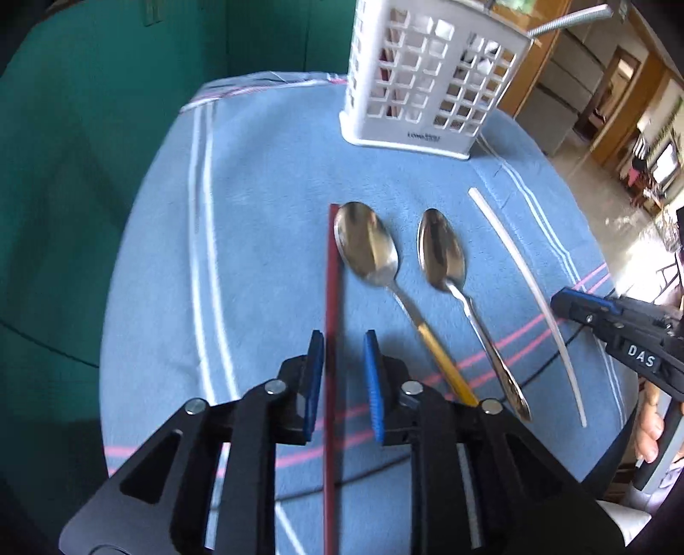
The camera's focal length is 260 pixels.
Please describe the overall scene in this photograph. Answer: Several utensils, including spoons and slender sticks, are laid out on a surface covered with blue striped fabric, with a white perforated plastic holder standing at the far end. Black gripper jaws with blue inner edges extend from the bottom of the view, and another hand-held gripper is visible on the right. A green surface lies to the left, and a room interior can be seen in the upper right.
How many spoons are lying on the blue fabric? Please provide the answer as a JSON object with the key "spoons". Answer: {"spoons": 2}
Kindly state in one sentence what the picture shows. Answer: The picture shows a gripper positioned over utensils arranged on a blue striped cloth, in front of a white perforated plastic holder.
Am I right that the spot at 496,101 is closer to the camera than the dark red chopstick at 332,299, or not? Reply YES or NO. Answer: NO
